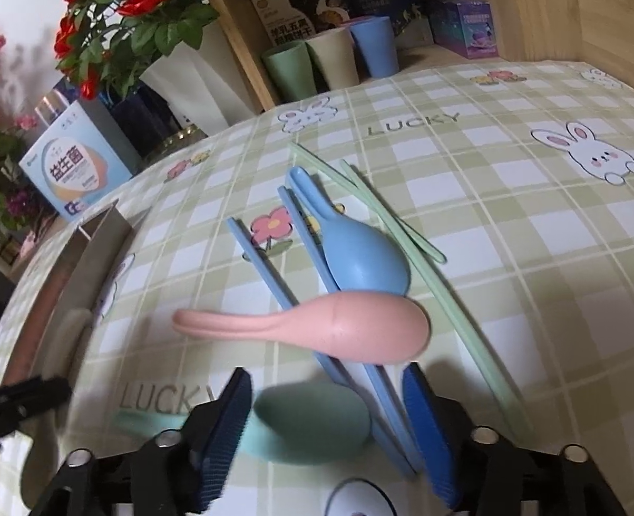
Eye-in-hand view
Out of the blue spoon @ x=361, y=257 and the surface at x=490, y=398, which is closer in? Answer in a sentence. Between the blue spoon @ x=361, y=257 and the surface at x=490, y=398, the one closer to the camera is the surface at x=490, y=398.
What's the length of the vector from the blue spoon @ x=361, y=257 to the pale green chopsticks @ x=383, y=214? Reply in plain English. Straight-line distance, the blue spoon @ x=361, y=257 to the pale green chopsticks @ x=383, y=214: 4.8 centimetres.
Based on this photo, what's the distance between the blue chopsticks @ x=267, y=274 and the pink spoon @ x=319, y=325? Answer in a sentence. Measured in 3D, the distance from the blue chopsticks @ x=267, y=274 to the pink spoon @ x=319, y=325 is 6.5 centimetres.
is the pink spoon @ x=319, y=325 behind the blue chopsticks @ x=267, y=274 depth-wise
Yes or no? No.
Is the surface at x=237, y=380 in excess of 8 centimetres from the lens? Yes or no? Yes.
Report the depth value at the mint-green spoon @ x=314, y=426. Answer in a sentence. In camera coordinates, the mint-green spoon @ x=314, y=426 has a depth of 10.8 centimetres.
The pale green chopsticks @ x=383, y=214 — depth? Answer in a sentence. The pale green chopsticks @ x=383, y=214 lie at roughly 19.9 centimetres from the camera.
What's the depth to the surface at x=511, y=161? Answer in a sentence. The estimated depth of the surface at x=511, y=161 from the camera is 20.2 centimetres.
